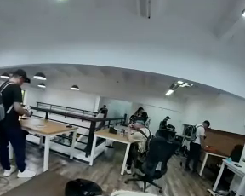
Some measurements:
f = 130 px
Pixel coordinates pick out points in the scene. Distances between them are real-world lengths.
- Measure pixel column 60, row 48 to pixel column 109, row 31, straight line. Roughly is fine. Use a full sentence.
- The straight-line distance between pixel column 60, row 48 and pixel column 109, row 31 is 4 feet.
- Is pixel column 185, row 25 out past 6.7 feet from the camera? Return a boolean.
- True
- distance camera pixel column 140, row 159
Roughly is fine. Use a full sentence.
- Pixel column 140, row 159 sits 7 feet from the camera.
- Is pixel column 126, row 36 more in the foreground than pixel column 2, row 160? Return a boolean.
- False
